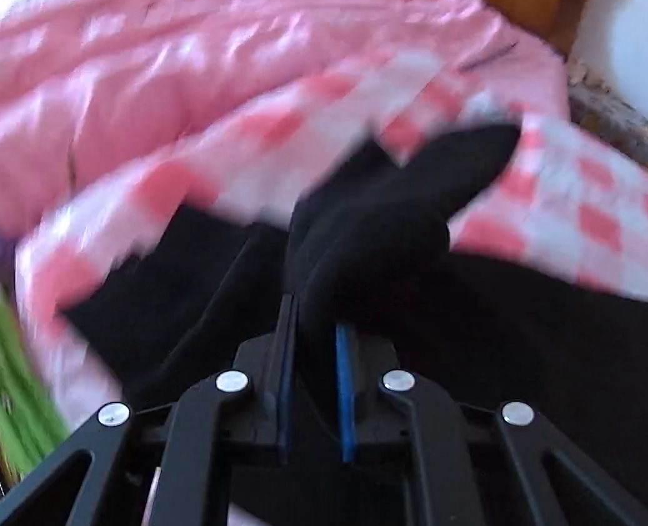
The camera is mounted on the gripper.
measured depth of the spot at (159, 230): 10.0 inches.
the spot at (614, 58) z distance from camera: 46.0 inches.
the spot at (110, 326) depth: 8.0 inches.
